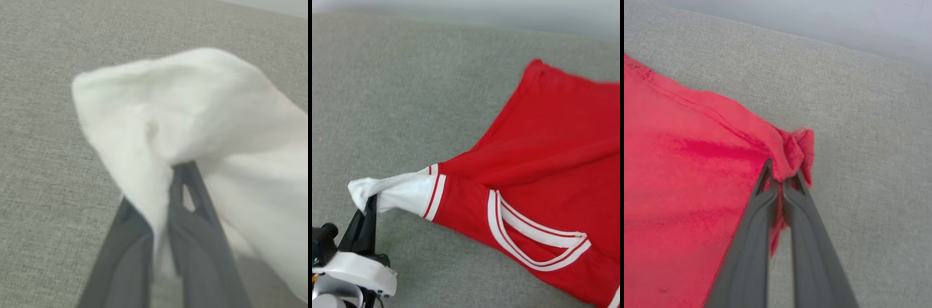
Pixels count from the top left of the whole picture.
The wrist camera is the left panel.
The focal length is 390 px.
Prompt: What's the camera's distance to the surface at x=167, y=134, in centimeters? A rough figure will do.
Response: The camera is 9 cm from the surface at x=167, y=134.

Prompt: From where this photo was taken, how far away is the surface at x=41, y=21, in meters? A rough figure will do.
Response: I'd estimate 0.32 m.

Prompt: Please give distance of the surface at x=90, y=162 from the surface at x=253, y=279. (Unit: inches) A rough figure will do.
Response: Approximately 4 in.

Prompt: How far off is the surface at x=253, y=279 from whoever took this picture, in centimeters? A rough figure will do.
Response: I'd say 17 cm.

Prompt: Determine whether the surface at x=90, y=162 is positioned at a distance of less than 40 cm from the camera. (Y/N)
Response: Y

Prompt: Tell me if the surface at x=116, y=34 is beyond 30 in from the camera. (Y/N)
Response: N

